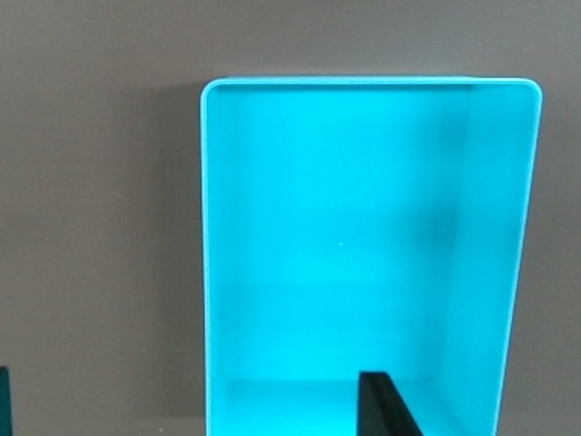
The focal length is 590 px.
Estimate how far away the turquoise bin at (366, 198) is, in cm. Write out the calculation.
Real size ~ 26.3 cm
Edges: (205, 269), (517, 269)
Size in pixels = 517 - 205 = 312 px
Depth = focal length * real size / size in pixels = 590 * 26.3 / 312 = 49.7 cm
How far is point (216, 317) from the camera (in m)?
0.554
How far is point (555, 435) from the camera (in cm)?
59.8
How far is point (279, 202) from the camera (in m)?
0.538
